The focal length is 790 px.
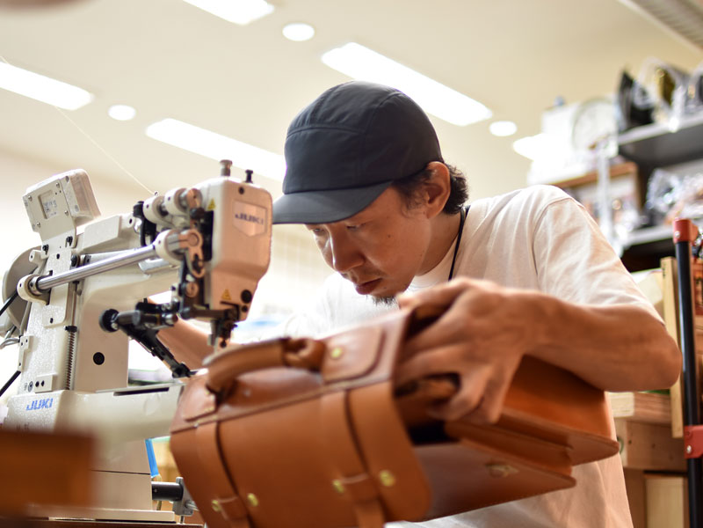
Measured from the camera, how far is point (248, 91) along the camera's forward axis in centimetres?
545

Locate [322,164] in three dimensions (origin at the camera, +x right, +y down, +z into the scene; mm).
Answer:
(-51, -178, 1412)

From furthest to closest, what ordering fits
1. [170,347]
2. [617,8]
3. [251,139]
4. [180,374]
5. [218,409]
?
[251,139] > [617,8] > [170,347] > [180,374] > [218,409]

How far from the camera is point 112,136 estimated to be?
618 centimetres

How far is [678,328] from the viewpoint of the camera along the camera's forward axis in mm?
2396

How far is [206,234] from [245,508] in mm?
477

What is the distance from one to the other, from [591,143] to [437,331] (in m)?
3.52

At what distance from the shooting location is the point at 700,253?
2557mm

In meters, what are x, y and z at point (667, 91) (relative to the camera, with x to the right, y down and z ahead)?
(1.44, -0.79, 3.60)

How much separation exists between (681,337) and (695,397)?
0.18 m

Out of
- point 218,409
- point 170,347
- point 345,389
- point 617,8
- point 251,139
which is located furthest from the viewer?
point 251,139

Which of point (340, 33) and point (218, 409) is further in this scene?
point (340, 33)

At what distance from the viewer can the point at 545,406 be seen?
0.93 meters

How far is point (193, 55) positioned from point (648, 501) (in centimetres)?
370

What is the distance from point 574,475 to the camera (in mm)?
1383

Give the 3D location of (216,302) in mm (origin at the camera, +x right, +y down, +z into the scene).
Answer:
(-213, 60, 1250)

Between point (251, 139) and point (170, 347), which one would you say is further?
point (251, 139)

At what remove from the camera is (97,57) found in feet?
16.1

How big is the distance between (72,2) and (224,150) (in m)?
5.58

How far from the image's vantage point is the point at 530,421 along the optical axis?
2.93ft

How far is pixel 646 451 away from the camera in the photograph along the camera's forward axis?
2.46 metres

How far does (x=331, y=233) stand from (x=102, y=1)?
10.9ft

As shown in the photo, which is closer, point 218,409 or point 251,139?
point 218,409
